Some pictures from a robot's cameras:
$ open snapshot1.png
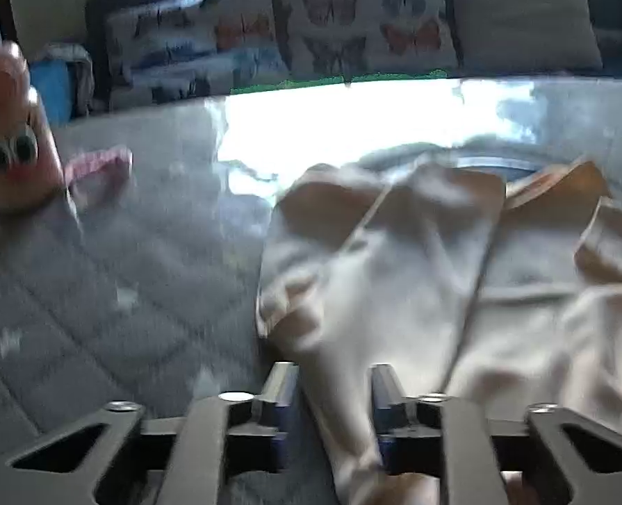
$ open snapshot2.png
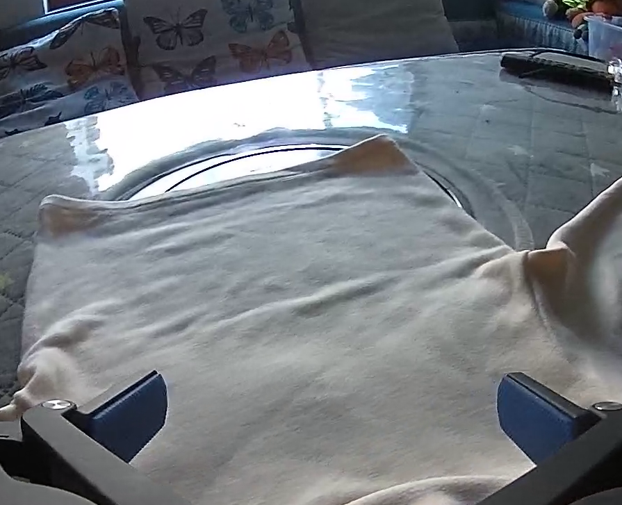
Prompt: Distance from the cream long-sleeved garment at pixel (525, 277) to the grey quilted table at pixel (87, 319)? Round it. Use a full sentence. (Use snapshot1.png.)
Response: The straight-line distance between the grey quilted table at pixel (87, 319) and the cream long-sleeved garment at pixel (525, 277) is 29 centimeters.

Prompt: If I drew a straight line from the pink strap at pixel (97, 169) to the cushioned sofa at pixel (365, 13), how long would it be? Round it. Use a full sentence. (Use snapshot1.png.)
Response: distance from the pink strap at pixel (97, 169) to the cushioned sofa at pixel (365, 13) is roughly 147 centimeters

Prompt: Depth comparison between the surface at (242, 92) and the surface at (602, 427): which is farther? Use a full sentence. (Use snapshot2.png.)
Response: Comparing the surface at (602, 427) and the surface at (242, 92), the more distant object is the surface at (242, 92).

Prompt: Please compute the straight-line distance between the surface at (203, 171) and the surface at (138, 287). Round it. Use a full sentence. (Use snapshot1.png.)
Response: The actual distance between the surface at (203, 171) and the surface at (138, 287) is close to 16 centimeters.

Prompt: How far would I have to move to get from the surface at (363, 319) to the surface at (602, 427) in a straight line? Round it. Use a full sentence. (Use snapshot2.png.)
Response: The Euclidean distance from the surface at (363, 319) to the surface at (602, 427) measures 18 centimeters.

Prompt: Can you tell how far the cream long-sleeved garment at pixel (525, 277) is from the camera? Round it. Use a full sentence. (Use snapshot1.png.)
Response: The cream long-sleeved garment at pixel (525, 277) sits 32 centimeters from the camera.

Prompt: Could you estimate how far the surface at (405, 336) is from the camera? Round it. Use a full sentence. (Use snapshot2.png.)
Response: The distance between the camera and the surface at (405, 336) comes out to 24 centimeters.

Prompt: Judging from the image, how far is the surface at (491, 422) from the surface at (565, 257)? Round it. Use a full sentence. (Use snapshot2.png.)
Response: distance from the surface at (491, 422) to the surface at (565, 257) is roughly 11 centimeters

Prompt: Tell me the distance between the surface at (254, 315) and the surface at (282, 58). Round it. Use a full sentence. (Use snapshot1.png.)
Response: As the crow flies, the surface at (254, 315) to the surface at (282, 58) is 157 centimeters.

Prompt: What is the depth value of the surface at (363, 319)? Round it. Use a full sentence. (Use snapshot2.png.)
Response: Measured from the camera, the surface at (363, 319) is 26 centimeters away.

